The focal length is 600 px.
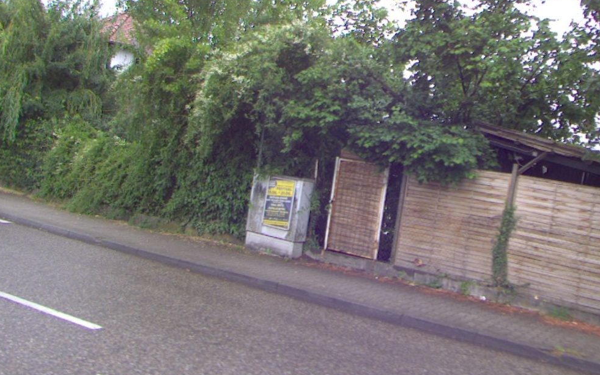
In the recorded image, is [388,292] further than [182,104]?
No

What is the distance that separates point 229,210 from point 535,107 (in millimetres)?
6476

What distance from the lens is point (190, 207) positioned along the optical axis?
1298cm

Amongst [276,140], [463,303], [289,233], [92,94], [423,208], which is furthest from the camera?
[92,94]

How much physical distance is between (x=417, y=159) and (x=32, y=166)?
43.4ft

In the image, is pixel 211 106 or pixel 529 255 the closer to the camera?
pixel 529 255

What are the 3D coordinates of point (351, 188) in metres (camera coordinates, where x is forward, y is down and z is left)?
(10.84, 0.01, -0.95)

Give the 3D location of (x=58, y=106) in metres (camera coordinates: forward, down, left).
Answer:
(18.44, -2.27, 6.93)

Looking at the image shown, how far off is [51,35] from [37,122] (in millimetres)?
2791

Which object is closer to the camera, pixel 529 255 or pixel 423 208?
pixel 529 255

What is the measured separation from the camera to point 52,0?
61.9ft

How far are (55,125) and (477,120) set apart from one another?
1250 cm

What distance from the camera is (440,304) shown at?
27.6 ft

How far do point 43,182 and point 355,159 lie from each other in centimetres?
1042

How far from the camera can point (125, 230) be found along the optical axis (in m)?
12.6

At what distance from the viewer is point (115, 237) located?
11.7 meters

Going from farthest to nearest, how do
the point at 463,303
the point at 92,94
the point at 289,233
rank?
the point at 92,94, the point at 289,233, the point at 463,303

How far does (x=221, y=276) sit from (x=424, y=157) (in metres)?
3.65

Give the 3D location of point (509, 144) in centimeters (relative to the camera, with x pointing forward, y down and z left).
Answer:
(1041, -74, -373)

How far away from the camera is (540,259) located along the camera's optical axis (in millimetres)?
8907

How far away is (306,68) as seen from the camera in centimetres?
1104

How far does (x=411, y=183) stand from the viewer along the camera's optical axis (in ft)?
33.3

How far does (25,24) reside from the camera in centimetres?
1918
